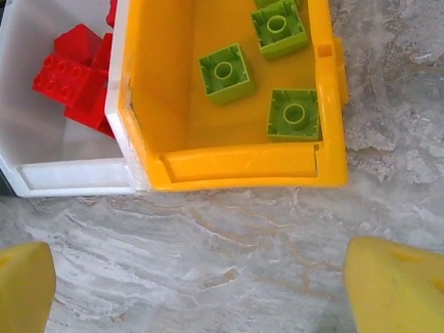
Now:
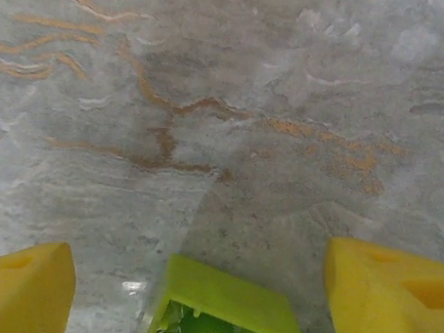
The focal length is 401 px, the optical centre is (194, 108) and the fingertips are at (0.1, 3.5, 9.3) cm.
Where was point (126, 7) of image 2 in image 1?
[286, 222]
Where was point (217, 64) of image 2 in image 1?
[326, 246]
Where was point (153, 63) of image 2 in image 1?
[298, 245]
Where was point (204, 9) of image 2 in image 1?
[318, 222]
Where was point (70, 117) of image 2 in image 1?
[264, 267]
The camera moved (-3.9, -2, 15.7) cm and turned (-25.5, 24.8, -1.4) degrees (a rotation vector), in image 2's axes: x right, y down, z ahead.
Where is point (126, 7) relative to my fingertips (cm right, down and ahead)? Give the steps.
Same point in image 1: (286, 222)
Lens distortion: small
With the camera's turn undone = (286, 222) rotated by (25.5, -24.8, 1.4) degrees = (106, 37)
Shift in y = 37 - 7 = 30 px
Pixels from centre = 37 - 108 = -71 px
Depth = (focal length * move down - pixels from centre * move ahead) / shift = (401 * (-2) - (-71) * 15.7) / 30 = (-802 - (-1114.7)) / 30 = 312.7 / 30 = 10.4 cm
Right of the camera = (x - centre x) * depth / focal length = (126 - 194) * 10.4 / 401 = -1.8 cm
Down from the camera = (y - centre y) * depth / focal length = (7 - 108) * 10.4 / 401 = -2.6 cm
Offset = (right, down, depth) - fingertips = (-1.8, -2.6, 10.4) - (0.1, 3.5, 9.3) = (-1.9, -6.1, 1.1) cm
Between the fingers? no
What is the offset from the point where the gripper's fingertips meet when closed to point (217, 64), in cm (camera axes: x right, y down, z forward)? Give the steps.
Same point in image 1: (326, 246)
Lens distortion: small
With the camera's turn undone = (326, 246) rotated by (25.5, -24.8, 1.4) degrees = (142, 59)
Shift in x = 142 - 217 = -75 px
Pixels from centre = 142 - 194 = -52 px
Depth = (focal length * move right - pixels from centre * move ahead) / shift = (401 * (-3.9) - (-52) * 15.7) / (-75) = (-1563.9 - (-816.4)) / (-75) = -747.5 / (-75) = 10.0 cm
Right of the camera = (x - centre x) * depth / focal length = (217 - 194) * 10.0 / 401 = 0.6 cm
Down from the camera = (y - centre y) * depth / focal length = (64 - 108) * 10.0 / 401 = -1.1 cm
Offset = (right, down, depth) - fingertips = (0.6, -1.1, 10.0) - (0.1, 3.5, 9.3) = (0.5, -4.6, 0.7) cm
Between the fingers? no
